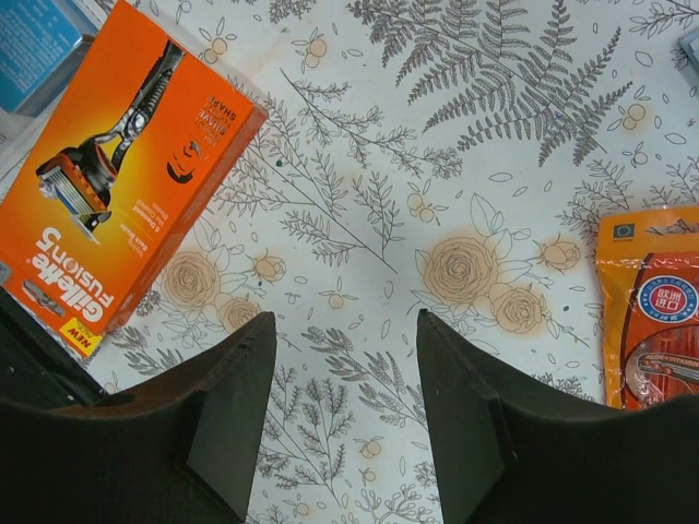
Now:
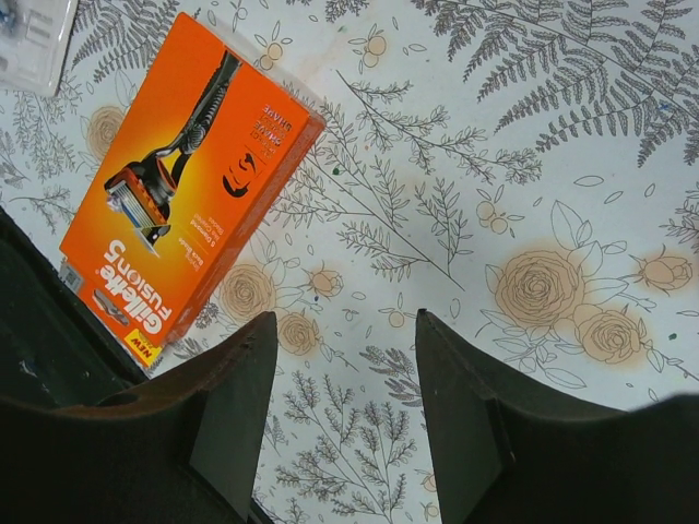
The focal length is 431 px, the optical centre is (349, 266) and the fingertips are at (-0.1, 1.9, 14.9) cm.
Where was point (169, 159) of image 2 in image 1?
[109, 146]
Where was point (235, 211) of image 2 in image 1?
[180, 197]
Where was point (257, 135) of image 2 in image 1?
[201, 124]
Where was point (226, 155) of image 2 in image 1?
[170, 142]
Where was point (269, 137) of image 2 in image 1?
[213, 125]
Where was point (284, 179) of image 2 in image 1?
[228, 167]
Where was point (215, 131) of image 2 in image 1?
[158, 118]
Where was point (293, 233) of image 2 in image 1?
[237, 221]
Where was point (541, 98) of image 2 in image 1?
[461, 104]
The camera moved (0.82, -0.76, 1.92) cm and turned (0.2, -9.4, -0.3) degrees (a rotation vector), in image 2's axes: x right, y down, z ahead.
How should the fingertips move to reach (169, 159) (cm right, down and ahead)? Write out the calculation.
In image 1: (109, 146)
Lens distortion: small
Without the rotation = (109, 146) rotated by (-0.2, 9.4, 0.3) degrees = (195, 155)
Parallax in x = 195 − 169 = 26 px
Pixels from centre = 195 − 349 = -154 px
Depth = (focal length × move right − pixels from centre × move ahead) ÷ parallax = (431 × 0.82 − (-154) × 1.92) ÷ 26 = (353.42 − (-295.68)) ÷ 26 = 649.1 ÷ 26 = 25.0 cm
Right of the camera = (x − centre x) × depth ÷ focal length = (169 − 349) × 25.0 ÷ 431 = -10.4 cm
Down from the camera = (y − centre y) × depth ÷ focal length = (159 − 266) × 25.0 ÷ 431 = -6.2 cm
From the fingertips = (right, down, depth) − fingertips = (-10.4, -6.2, 25.0) − (-0.1, 1.9, 14.9) = (-10.3, -8.1, 10.1) cm
Between the fingers? no
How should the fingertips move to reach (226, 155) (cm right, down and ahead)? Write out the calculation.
In image 1: (170, 142)
Lens distortion: small
Without the rotation = (170, 142) rotated by (-0.2, 9.4, 0.3) degrees = (249, 149)
Parallax in x = 249 − 226 = 23 px
Pixels from centre = 249 − 349 = -100 px
Depth = (focal length × move right − pixels from centre × move ahead) ÷ parallax = (431 × 0.82 − (-100) × 1.92) ÷ 23 = (353.42 − (-192)) ÷ 23 = 545.42 ÷ 23 = 23.7 cm
Right of the camera = (x − centre x) × depth ÷ focal length = (226 − 349) × 23.7 ÷ 431 = -6.8 cm
Down from the camera = (y − centre y) × depth ÷ focal length = (155 − 266) × 23.7 ÷ 431 = -6.1 cm
From the fingertips = (right, down, depth) − fingertips = (-6.8, -6.1, 23.7) − (-0.1, 1.9, 14.9) = (-6.7, -8.0, 8.8) cm
Between the fingers? no
